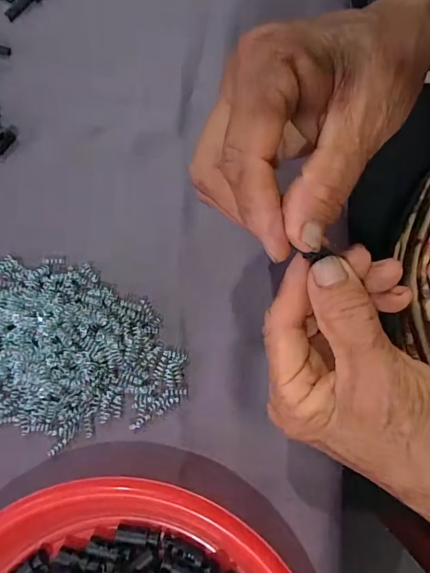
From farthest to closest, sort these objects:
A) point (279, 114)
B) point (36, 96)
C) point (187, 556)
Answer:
point (36, 96) → point (187, 556) → point (279, 114)

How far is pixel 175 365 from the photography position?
0.808 feet

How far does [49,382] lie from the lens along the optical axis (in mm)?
236

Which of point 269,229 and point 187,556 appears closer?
point 269,229

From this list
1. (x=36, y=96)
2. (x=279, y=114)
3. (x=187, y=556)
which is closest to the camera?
(x=279, y=114)

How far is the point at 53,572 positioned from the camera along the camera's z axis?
0.739 ft

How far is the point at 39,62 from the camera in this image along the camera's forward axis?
27.9cm

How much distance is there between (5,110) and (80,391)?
7.89 inches

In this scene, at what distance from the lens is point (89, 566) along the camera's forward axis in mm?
224

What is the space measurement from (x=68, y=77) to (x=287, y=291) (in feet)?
0.75

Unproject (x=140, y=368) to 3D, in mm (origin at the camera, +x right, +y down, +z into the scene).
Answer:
(-46, 51, 245)

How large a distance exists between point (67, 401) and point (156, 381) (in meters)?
0.05

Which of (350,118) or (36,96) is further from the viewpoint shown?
(36,96)

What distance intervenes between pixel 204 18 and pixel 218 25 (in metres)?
0.01

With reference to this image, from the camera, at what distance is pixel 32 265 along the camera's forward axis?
0.26m

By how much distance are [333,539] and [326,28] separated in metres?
0.26

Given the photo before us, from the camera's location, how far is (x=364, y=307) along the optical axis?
0.515 ft

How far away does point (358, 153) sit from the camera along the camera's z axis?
147 mm

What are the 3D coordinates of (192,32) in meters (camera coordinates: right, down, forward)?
(-0.017, -0.194, 0.293)

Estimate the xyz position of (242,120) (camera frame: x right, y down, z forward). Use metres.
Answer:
(0.010, -0.060, 0.139)

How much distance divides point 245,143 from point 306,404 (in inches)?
4.35

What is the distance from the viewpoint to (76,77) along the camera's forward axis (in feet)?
0.92

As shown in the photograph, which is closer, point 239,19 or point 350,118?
point 350,118
